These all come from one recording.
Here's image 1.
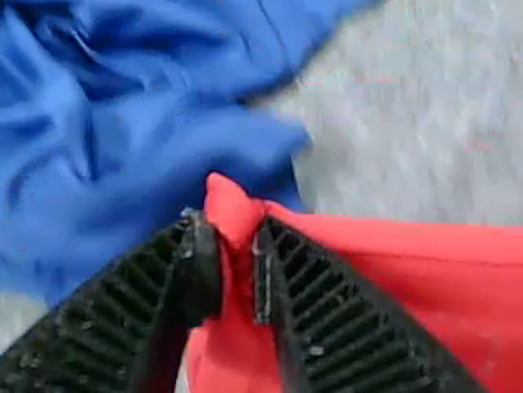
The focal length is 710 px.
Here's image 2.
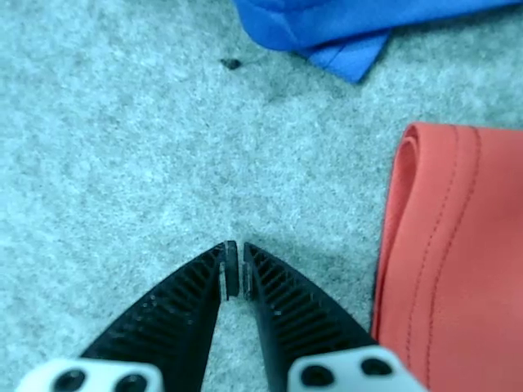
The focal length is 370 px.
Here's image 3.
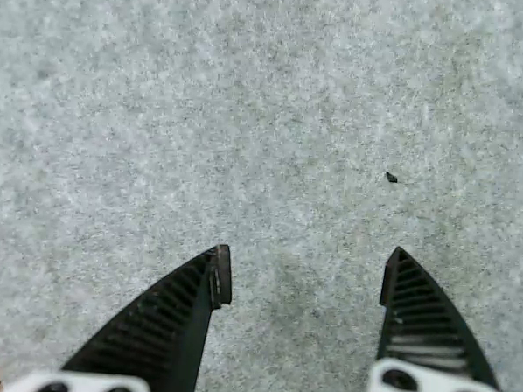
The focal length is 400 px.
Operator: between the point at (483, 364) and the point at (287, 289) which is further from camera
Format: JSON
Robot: {"value": "point at (287, 289)"}
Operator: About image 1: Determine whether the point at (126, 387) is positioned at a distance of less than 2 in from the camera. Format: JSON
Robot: {"value": false}
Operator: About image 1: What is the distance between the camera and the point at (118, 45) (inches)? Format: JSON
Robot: {"value_in": 13.3}
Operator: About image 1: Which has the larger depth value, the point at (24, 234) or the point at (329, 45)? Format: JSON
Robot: {"value": "point at (329, 45)"}
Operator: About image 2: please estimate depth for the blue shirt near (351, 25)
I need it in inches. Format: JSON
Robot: {"value_in": 4.1}
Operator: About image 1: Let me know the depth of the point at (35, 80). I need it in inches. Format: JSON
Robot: {"value_in": 12.2}
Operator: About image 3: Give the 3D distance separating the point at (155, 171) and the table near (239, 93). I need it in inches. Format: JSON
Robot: {"value_in": 2.1}
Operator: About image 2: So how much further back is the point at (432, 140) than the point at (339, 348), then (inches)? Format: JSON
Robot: {"value_in": 0.9}
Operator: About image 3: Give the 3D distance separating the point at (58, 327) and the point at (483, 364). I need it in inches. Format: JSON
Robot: {"value_in": 6.9}
